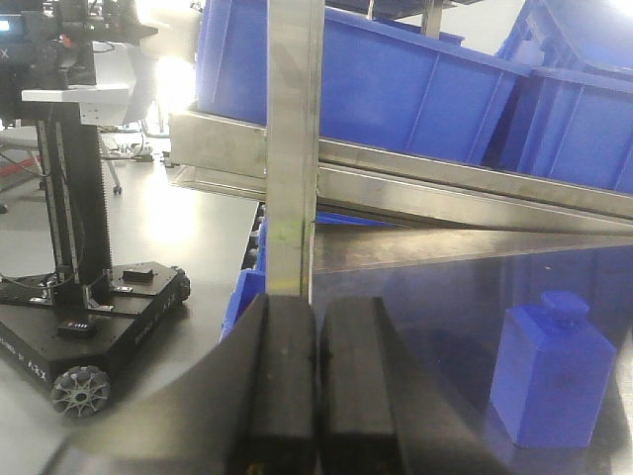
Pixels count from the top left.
- Figure out the length of the block. Measure in millimetres.
- I make the block about 90 millimeters.
